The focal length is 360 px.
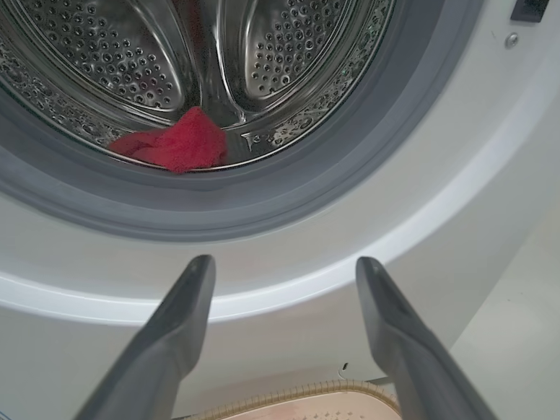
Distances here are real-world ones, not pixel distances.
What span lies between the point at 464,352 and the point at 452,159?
15.70 inches

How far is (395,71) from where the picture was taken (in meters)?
0.221

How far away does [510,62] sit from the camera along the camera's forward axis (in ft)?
0.704

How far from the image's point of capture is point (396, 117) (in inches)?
8.86

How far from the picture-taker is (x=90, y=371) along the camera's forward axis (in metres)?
0.311

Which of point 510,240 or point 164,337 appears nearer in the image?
point 164,337

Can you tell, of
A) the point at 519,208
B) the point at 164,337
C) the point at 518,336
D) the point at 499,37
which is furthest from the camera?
the point at 518,336

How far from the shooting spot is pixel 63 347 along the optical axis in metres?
0.283

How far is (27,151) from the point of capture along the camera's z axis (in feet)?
0.699

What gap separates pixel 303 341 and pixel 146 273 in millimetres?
164

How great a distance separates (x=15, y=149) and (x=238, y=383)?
29.3 cm

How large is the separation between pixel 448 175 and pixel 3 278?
12.88 inches

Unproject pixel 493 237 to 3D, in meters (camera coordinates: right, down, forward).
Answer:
(0.188, 0.025, 0.303)

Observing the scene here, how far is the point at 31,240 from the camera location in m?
0.239

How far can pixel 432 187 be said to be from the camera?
267 millimetres

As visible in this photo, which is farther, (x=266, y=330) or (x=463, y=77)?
(x=266, y=330)

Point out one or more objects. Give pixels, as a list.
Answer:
- red garment (177,144)

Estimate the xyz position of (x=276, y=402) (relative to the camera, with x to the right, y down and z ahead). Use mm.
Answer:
(-3, 177, 322)
